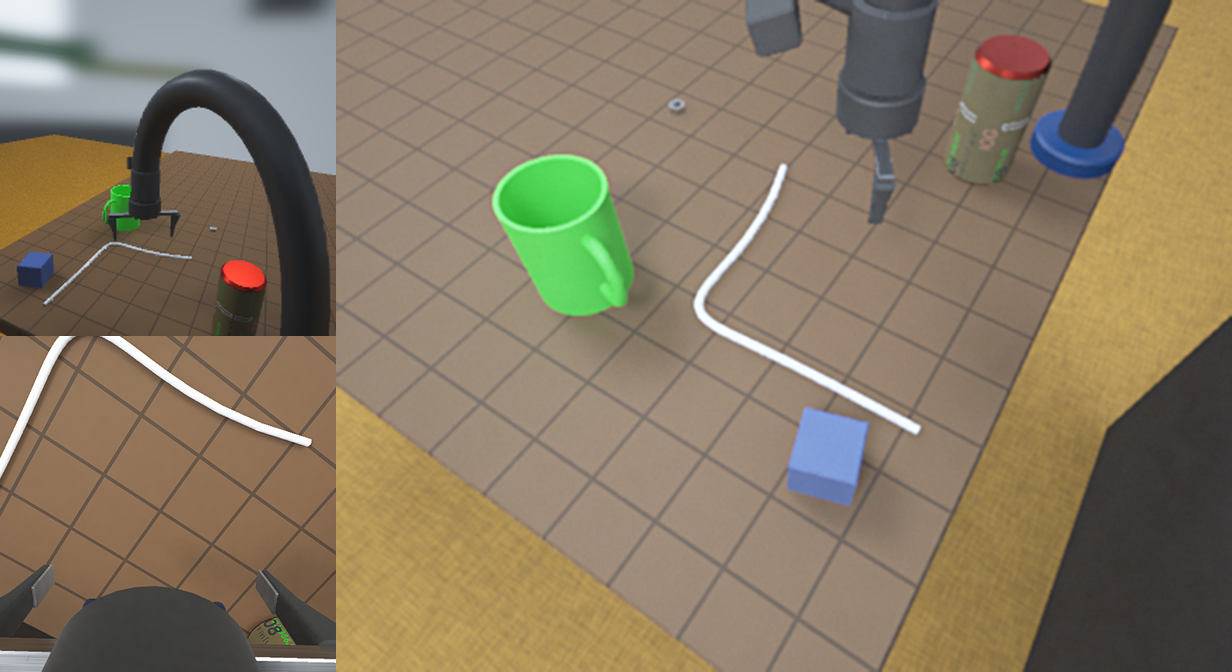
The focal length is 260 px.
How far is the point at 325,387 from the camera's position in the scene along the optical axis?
20.2 cm

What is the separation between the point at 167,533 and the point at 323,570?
152 millimetres

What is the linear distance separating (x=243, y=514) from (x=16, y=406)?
0.20 metres

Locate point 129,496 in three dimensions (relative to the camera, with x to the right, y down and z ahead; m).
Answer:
(-0.033, -0.006, 0.217)

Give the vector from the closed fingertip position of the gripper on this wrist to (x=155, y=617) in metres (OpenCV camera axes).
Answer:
(0.003, -0.011, -0.070)

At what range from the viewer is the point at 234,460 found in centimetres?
21.4

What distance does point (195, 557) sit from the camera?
236mm

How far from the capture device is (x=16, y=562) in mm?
228

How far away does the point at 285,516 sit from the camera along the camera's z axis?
230 millimetres

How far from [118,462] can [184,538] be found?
88 mm

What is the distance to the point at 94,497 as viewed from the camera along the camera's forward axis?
21.6cm

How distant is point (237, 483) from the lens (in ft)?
0.72

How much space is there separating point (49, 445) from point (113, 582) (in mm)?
134

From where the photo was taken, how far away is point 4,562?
0.23 m

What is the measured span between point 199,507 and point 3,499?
0.548 ft

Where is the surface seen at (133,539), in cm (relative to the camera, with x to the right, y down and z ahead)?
(-3.1, 3.2, 22.8)

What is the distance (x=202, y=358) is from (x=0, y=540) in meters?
0.23

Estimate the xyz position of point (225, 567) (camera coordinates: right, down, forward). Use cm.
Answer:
(5.3, 6.0, 24.1)

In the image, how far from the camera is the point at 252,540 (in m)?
0.23
